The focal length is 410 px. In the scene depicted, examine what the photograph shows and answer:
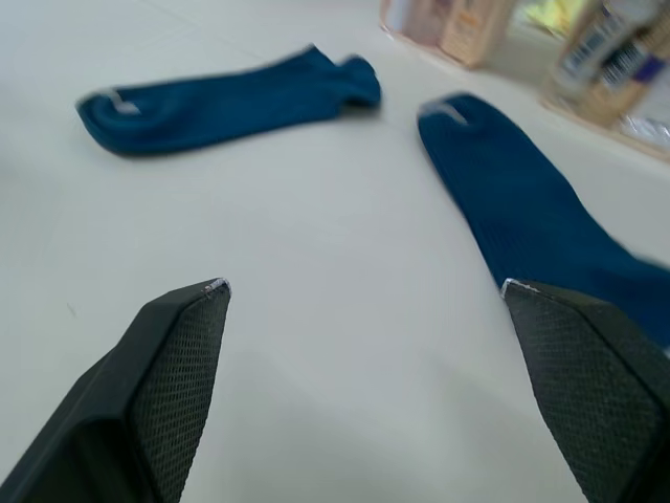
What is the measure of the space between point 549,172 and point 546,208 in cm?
3.6

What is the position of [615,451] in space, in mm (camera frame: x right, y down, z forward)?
(44, 31, 63)

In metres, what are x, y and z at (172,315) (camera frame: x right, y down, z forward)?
(-0.029, 0.012, 0.072)

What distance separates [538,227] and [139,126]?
23.5cm

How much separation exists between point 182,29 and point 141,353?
1.239 feet

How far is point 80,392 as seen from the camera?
60 mm

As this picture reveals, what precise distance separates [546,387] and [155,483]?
0.244 ft

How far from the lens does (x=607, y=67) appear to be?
0.992 ft

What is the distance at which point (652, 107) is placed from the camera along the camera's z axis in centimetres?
29.6

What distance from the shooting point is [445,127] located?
0.27 m

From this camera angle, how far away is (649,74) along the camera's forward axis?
0.29m

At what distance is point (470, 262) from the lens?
211 mm

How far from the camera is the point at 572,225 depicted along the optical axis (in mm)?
229

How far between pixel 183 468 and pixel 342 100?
0.871 ft

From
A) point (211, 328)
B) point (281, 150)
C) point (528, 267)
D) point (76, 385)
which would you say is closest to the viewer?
point (76, 385)

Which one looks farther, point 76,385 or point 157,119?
point 157,119

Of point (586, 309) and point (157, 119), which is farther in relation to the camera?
point (157, 119)

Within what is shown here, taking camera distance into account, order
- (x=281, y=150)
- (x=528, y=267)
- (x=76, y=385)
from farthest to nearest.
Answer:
(x=281, y=150), (x=528, y=267), (x=76, y=385)

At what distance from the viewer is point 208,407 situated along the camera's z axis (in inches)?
3.44

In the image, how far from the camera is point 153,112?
0.826 ft

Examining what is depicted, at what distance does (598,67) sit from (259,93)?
9.99 inches

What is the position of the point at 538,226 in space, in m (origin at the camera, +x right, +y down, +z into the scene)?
(0.112, -0.012, 0.226)

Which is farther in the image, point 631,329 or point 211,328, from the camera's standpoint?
point 211,328
